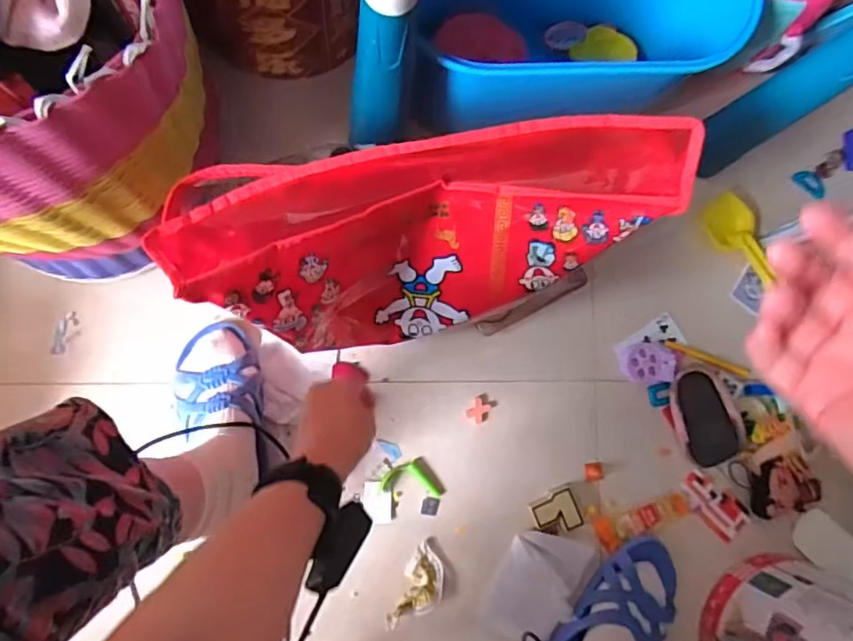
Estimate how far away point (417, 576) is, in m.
0.67
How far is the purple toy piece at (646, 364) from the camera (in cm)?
73.9
